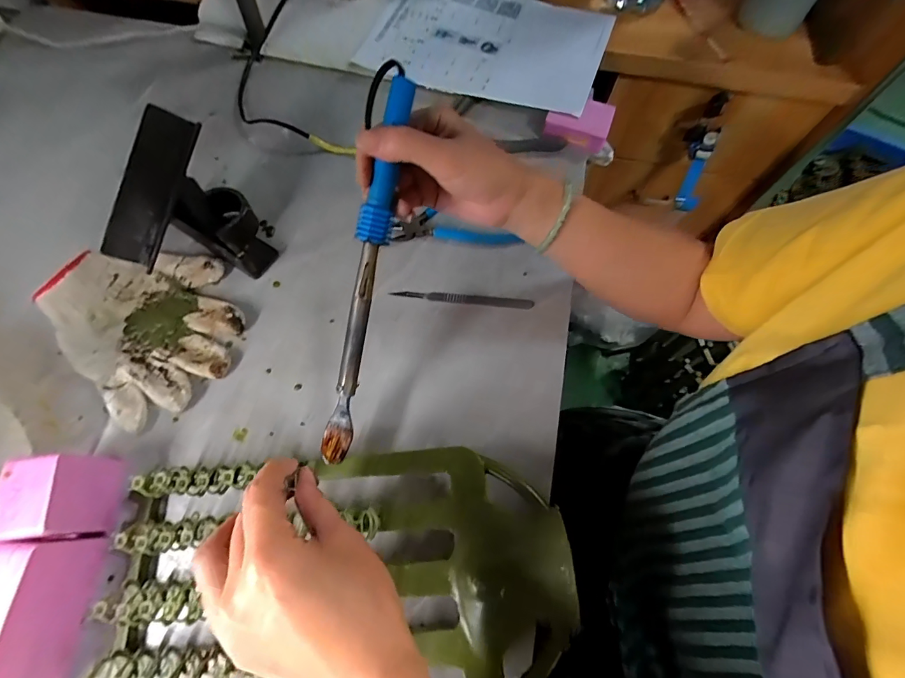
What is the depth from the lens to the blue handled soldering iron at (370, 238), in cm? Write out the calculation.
Opposite edges: (401, 75), (330, 462)
Physical span parallel to the image plane ≈ 29.2 cm
Span in pixels = √((401 - 330)² + (462 - 75)²) = 393 px
Focal length ≈ 420 px
Distance = focal length × physical span / span in pixels = 420 × 29.2 / 393 = 31.2 cm
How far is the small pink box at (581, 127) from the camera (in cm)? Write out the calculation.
Opposite edges: (546, 114), (608, 135)
Physical span parallel to the image plane ≈ 7.8 cm
Span in pixels = √((608 - 546)² + (135 - 114)²) = 65 px
Distance = focal length × physical span / span in pixels = 420 × 7.8 / 65 = 50.4 cm
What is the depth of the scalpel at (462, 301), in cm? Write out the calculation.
Opposite edges: (390, 293), (534, 304)
Physical span parallel to the image plane ≈ 14.8 cm
Span in pixels = √((534 - 390)² + (304 - 293)²) = 144 px
Distance = focal length × physical span / span in pixels = 420 × 14.8 / 144 = 43.2 cm
